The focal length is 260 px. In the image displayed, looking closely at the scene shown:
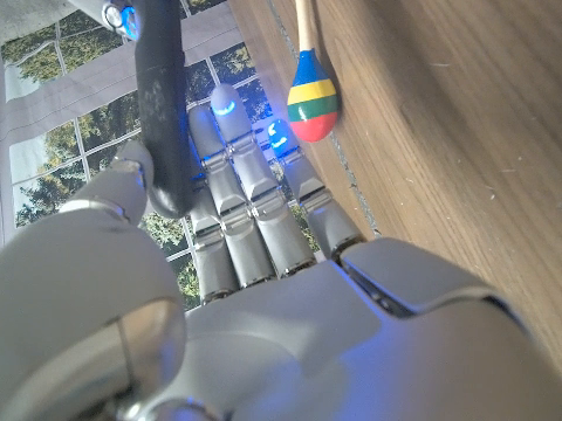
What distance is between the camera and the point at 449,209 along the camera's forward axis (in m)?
0.210

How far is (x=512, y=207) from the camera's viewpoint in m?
0.164

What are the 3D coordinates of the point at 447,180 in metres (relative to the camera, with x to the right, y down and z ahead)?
(0.116, -0.019, 0.201)

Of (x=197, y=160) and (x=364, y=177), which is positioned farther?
(x=364, y=177)

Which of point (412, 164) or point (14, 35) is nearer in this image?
point (412, 164)

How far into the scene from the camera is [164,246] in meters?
0.584

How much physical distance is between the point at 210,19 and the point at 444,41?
794mm

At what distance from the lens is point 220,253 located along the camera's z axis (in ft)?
0.397

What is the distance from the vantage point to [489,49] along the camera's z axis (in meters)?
0.146

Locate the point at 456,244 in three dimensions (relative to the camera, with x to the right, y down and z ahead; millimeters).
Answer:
(131, 24, 216)

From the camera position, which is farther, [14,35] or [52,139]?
[14,35]

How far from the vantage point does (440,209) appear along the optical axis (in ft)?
0.718

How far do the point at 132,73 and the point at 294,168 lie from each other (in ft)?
2.582

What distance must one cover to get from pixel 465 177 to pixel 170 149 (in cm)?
18.5

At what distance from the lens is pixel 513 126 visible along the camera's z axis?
148 millimetres

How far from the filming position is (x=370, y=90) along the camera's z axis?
0.252m

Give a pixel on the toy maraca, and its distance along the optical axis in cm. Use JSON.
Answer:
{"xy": [310, 99], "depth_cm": 29.2}

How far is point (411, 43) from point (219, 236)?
0.582 ft

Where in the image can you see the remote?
[162, 111]
